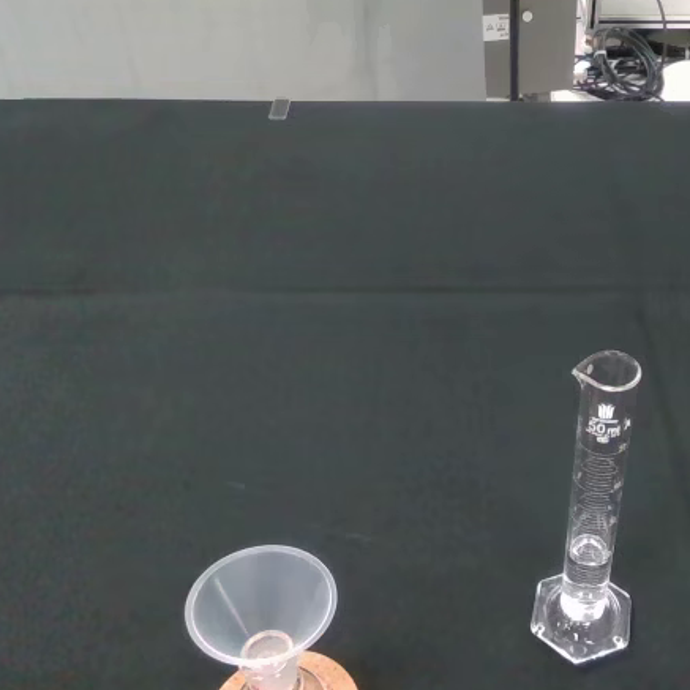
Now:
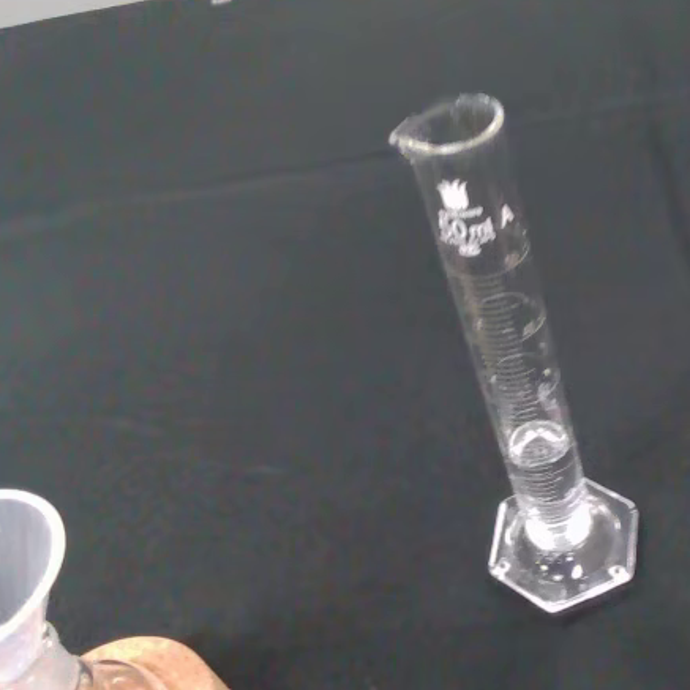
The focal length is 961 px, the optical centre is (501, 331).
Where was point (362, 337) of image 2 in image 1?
[424, 440]
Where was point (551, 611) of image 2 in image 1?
[574, 662]
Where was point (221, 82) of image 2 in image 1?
[286, 196]
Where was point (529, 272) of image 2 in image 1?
[624, 452]
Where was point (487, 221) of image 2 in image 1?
[618, 427]
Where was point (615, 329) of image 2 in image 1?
hidden
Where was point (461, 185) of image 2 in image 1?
[612, 408]
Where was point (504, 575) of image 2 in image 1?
[541, 634]
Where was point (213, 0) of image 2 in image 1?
[270, 115]
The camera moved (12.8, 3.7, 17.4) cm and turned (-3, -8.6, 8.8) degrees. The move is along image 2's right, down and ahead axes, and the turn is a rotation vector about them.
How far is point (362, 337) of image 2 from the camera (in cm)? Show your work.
Same point in image 1: (424, 440)
Lens distortion: small
Without the rotation = (424, 440) rotated by (3, 8.6, -8.8) degrees = (582, 389)
Parallax in x = 582 − 362 = 220 px
Pixels from centre = 582 − 501 = 81 px
Depth = (focal length × move right − pixels from centre × move ahead) / parallax = (961 × 12.8 − 81 × 17.4) / 220 = (12300.8 − 1409.4) / 220 = 10891.4 / 220 = 49.5 cm
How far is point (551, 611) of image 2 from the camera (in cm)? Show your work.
Same point in image 1: (574, 662)
Lens distortion: small
Without the rotation = (574, 662) rotated by (3, 8.6, -8.8) degrees = (766, 589)
Parallax in x = 766 − 551 = 215 px
Pixels from centre = 766 − 501 = 265 px
Depth = (focal length × move right − pixels from centre × move ahead) / parallax = (961 × 12.8 − 265 × 17.4) / 215 = (12300.8 − 4611) / 215 = 7689.8 / 215 = 35.8 cm
